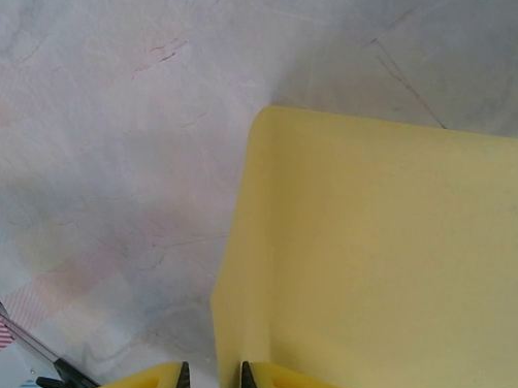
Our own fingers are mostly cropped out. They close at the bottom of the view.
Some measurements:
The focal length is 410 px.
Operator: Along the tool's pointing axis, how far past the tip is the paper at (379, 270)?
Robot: Around 5 centimeters
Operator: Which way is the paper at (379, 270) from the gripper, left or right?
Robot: Right
